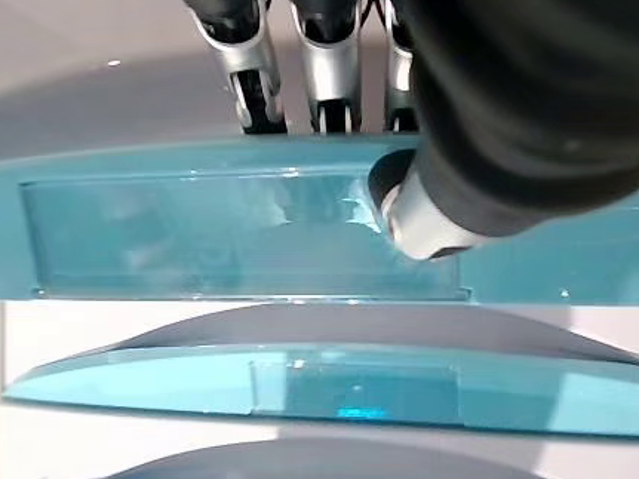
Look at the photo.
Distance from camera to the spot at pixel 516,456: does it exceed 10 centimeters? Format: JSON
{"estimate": true}
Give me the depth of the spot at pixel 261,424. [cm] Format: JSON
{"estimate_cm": 18.7}
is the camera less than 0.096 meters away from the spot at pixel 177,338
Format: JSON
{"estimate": false}
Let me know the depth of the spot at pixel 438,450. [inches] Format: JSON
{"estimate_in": 6.6}
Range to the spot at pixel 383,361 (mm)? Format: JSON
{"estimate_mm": 172}
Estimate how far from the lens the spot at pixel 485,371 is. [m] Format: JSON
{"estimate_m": 0.162}
